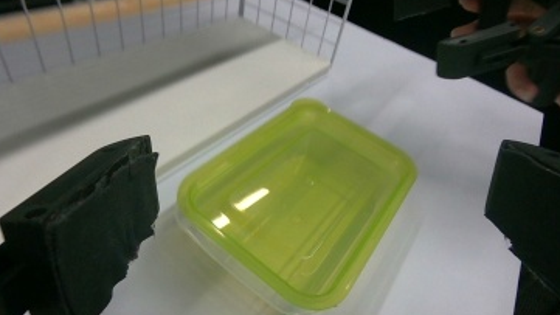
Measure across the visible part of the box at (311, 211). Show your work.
Physical span ≈ 11.1 cm
Edges: (224, 152), (373, 252)
Span in pixels = √((373 − 224)² + (252 − 152)²) = 179 px
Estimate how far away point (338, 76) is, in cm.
42.2
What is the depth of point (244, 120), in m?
0.31
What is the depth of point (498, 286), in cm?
24.2
